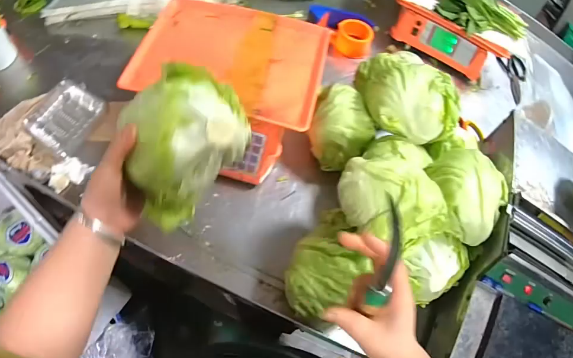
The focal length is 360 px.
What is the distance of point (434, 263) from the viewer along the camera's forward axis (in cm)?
46.6

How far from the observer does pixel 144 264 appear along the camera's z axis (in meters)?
1.138

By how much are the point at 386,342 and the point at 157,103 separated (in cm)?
30.4

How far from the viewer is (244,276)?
528 millimetres

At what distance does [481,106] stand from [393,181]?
54.3 cm

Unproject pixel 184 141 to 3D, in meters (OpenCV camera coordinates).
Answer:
(-0.088, -0.033, 0.308)

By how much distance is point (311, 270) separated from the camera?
454 mm

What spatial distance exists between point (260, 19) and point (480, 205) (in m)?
0.467

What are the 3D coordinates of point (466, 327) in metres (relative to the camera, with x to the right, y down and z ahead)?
(0.264, 0.198, 0.438)

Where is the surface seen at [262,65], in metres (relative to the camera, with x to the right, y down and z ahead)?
(-0.035, -0.186, 0.573)

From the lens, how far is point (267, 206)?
1.941 feet

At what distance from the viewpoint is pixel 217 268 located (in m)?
0.530

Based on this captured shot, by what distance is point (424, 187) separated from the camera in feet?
1.342

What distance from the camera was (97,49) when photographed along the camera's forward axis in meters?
0.696

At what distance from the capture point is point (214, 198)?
1.899 feet

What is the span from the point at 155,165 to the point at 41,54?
0.666m
